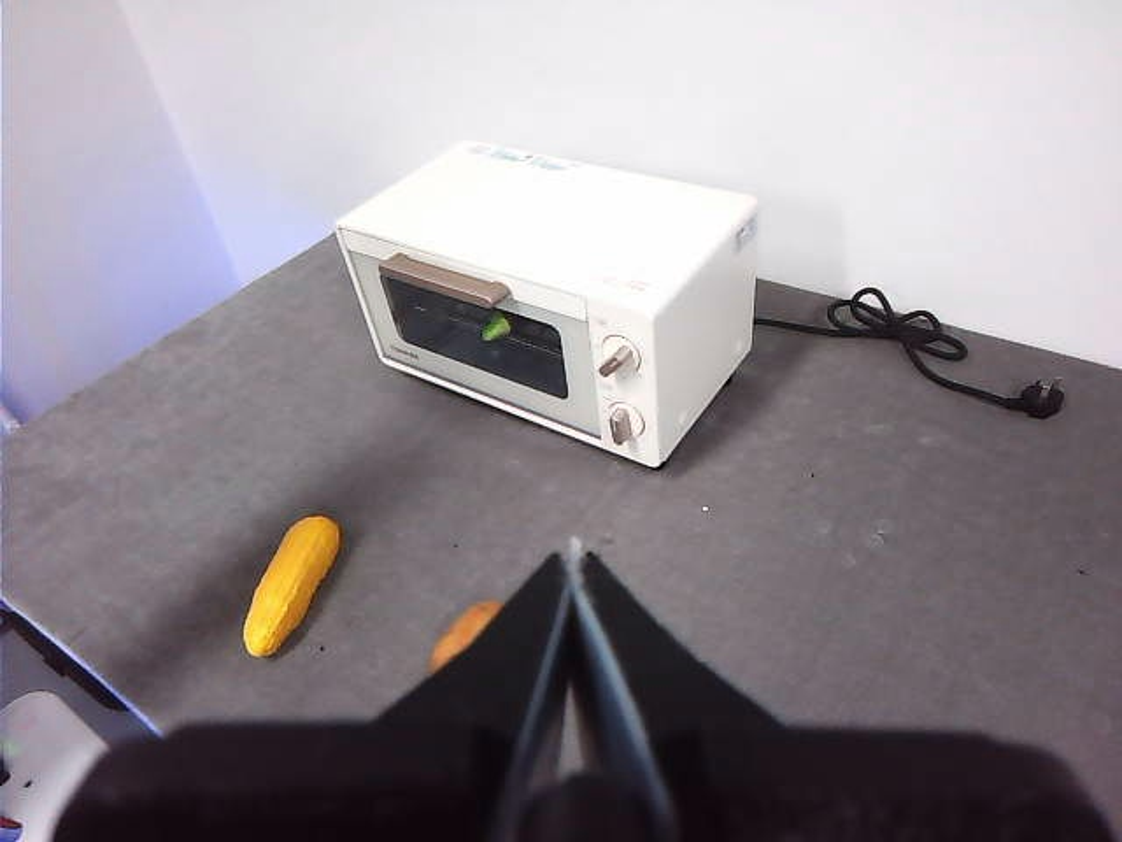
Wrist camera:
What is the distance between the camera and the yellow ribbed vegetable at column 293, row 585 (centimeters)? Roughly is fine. 66
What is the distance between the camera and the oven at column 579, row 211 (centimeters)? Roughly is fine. 74
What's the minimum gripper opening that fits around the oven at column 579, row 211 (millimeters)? 265
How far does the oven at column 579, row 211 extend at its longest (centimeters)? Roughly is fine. 43
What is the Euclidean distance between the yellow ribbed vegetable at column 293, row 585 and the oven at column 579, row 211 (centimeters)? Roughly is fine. 42
